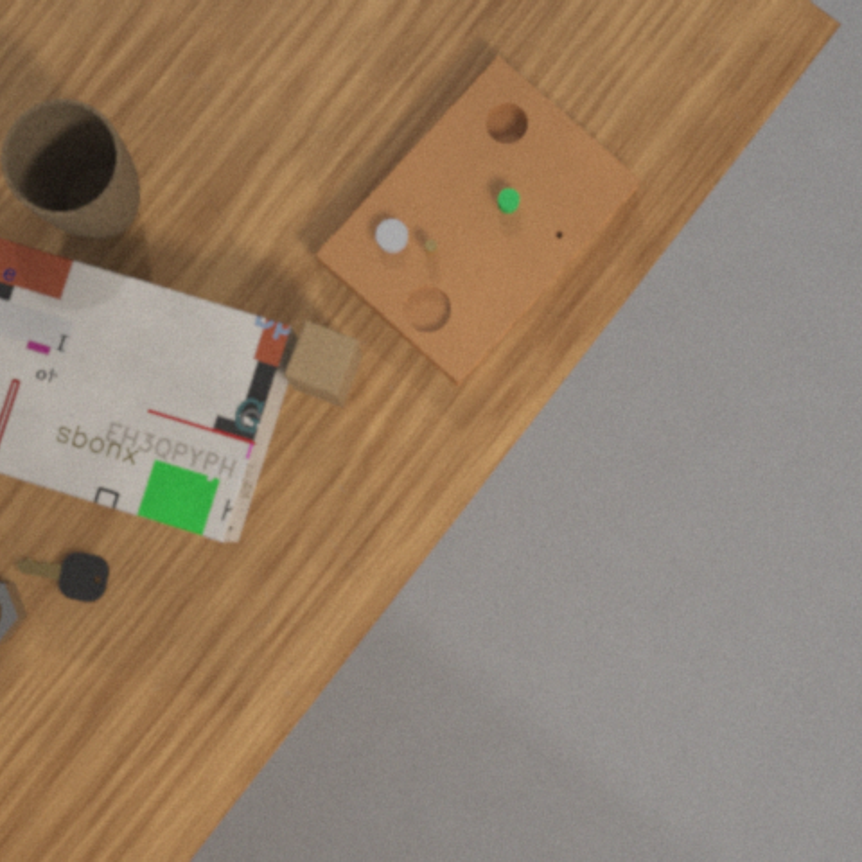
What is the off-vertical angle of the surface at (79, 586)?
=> Around 90°.
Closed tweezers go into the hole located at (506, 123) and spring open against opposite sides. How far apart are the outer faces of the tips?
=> Around 0.02 m.
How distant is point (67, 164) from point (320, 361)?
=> Around 0.18 m.
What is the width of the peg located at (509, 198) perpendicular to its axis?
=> Around 0.01 m.
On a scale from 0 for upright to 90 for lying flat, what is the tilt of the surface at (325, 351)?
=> Around 90°.
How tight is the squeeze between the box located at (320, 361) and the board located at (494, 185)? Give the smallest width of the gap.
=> Around 0.02 m.
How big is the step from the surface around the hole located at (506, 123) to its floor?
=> Around 0.01 m.
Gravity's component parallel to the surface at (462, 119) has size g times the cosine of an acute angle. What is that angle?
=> Around 90°.
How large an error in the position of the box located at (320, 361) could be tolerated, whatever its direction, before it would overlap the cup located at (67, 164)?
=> Around 0.11 m.
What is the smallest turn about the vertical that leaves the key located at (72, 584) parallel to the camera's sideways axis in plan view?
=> Around 11°.
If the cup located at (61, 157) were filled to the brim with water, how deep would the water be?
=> Around 0.08 m.
